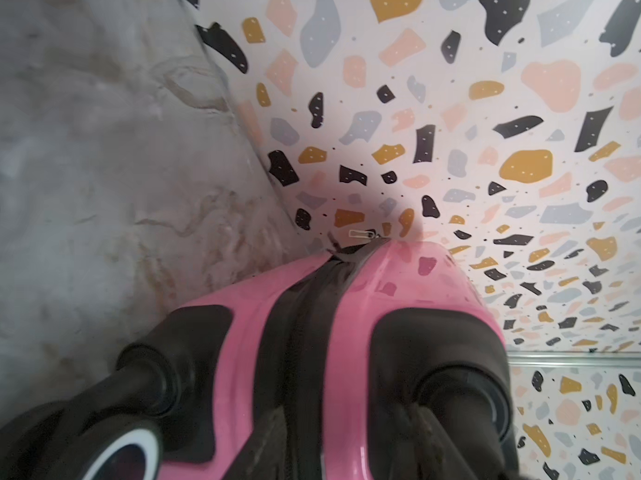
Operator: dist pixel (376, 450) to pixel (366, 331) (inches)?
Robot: 2.0 in
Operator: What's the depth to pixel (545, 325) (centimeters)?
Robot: 66.3 cm
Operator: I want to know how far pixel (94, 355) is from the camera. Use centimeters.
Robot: 19.3 cm
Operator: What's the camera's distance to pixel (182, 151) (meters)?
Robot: 0.267 m
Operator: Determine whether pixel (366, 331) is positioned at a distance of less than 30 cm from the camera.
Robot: yes
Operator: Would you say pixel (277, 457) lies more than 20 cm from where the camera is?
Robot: no
